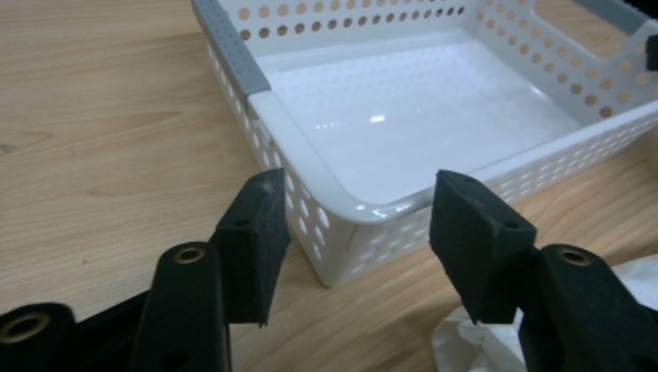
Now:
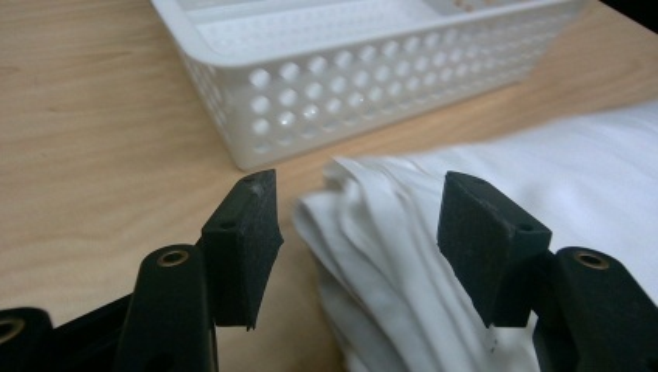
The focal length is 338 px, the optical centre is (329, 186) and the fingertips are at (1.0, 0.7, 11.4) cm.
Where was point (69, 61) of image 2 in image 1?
[109, 124]
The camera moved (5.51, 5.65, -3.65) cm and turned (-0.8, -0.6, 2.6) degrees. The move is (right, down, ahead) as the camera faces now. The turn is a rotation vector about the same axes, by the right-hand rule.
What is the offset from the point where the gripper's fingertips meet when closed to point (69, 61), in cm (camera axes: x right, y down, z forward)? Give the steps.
Match in image 1: (109, 124)
Lens distortion: small
Without the rotation = (109, 124) rotated by (0.8, 0.6, -2.6) degrees = (111, 129)
Disparity in y = 129 - 61 = 68 px
Pixels from centre = 129 - 186 = -57 px
Depth = (focal length * move down - pixels from centre * move ahead) / disparity = (338 * 5.65 - (-57) * (-3.65)) / 68 = (1909.7 - 208.05) / 68 = 1701.65 / 68 = 25.0 cm
Right of the camera ~ -19.5 cm
Down from the camera ~ -9.4 cm
From the fingertips = (right, down, depth) - fingertips = (-19.5, -9.4, 25.0) - (1.0, 0.7, 11.4) = (-20.5, -10.1, 13.6) cm
Between the fingers? no
